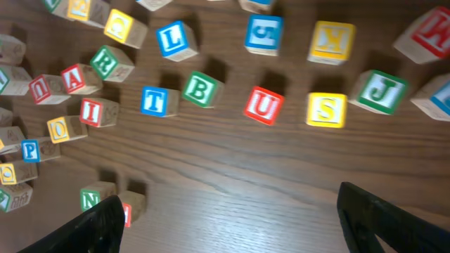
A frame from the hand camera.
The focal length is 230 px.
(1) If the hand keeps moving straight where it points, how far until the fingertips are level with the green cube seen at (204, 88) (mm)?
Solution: 154 mm
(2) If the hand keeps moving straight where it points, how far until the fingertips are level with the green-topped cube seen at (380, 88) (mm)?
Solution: 115 mm
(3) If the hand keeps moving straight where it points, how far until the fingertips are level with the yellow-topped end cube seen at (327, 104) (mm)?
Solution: 121 mm
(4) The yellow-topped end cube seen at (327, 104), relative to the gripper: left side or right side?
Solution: right
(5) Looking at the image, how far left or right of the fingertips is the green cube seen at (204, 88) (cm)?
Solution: left: 2.0 cm
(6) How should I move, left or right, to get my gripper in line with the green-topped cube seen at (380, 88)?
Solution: right
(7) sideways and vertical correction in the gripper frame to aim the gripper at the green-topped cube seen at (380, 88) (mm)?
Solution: right: 132 mm and up: 21 mm
